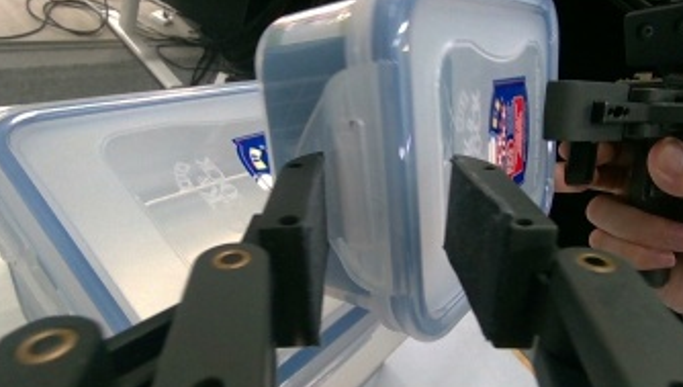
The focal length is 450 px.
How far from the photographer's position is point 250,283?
0.227ft

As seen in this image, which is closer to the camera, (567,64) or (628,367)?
(628,367)

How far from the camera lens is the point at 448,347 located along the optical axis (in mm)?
519

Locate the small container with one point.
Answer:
[436, 132]

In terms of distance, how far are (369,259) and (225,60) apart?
6.416 ft

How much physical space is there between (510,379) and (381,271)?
0.49m

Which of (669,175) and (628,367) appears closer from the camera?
(628,367)

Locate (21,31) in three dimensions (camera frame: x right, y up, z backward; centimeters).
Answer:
(-108.5, 54.8, -154.9)

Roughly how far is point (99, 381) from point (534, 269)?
70 mm

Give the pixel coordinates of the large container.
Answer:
(127, 203)

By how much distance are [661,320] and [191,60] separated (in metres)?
2.02

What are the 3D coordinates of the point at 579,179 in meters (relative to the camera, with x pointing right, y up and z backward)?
(0.126, 0.008, -0.230)

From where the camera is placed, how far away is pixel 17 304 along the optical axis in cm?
35.2

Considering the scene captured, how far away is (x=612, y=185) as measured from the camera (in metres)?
0.24

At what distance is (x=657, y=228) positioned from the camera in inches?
8.62

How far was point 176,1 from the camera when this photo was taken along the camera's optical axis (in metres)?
1.88

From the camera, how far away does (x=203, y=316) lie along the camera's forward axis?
62 millimetres

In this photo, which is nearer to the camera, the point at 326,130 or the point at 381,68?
the point at 381,68

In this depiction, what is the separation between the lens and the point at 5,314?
34.5cm
